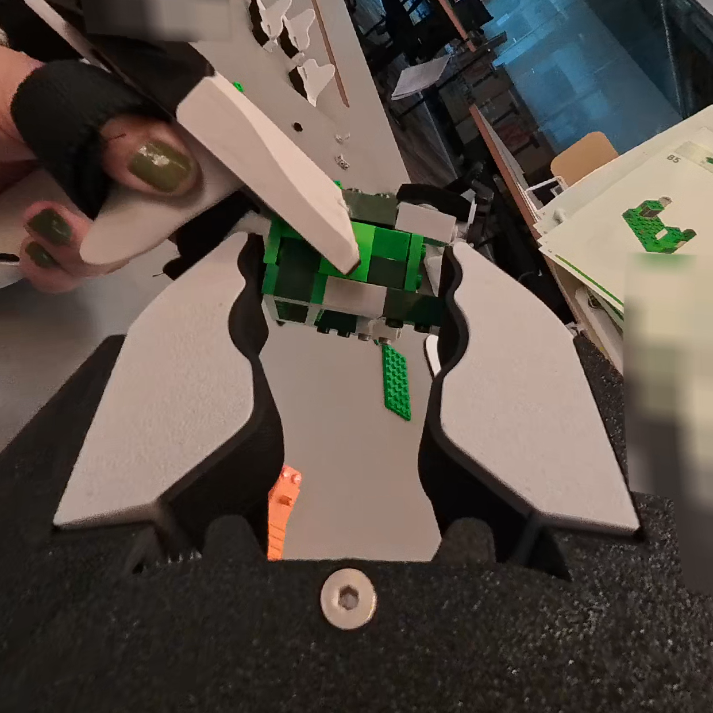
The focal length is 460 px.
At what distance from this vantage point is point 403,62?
12.153 ft

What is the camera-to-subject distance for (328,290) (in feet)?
0.394

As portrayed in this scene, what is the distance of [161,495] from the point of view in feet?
0.219

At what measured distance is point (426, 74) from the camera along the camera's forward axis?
117.94 inches

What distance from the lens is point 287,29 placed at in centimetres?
58.1

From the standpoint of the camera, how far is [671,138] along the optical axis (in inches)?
15.63

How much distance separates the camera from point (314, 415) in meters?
0.316

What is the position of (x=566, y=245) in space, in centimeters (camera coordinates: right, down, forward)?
(18.2, -10.0, 39.0)

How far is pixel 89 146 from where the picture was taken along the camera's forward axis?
103mm

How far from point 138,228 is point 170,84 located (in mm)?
37

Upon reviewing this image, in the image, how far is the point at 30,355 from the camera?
189 millimetres

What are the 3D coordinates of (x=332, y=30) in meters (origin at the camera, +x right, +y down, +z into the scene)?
(-0.048, -0.654, 0.822)

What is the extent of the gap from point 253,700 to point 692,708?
0.132 feet

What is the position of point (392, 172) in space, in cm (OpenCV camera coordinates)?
(5.6, -29.2, 68.1)
